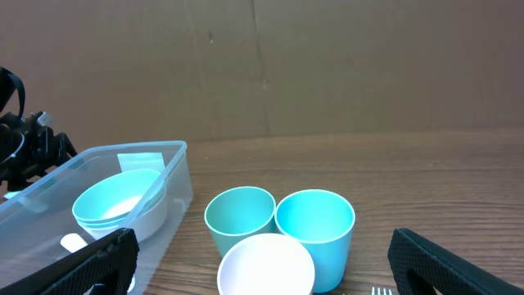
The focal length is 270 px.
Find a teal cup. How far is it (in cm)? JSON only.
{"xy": [315, 217], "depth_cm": 29.6}
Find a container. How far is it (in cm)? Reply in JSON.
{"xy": [37, 218], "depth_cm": 34.7}
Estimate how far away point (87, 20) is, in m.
0.576
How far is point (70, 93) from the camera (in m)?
0.671
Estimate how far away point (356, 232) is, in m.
0.340
